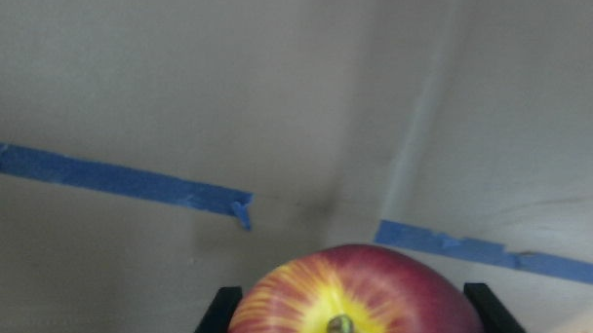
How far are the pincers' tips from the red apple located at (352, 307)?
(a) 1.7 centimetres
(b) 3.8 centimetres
b

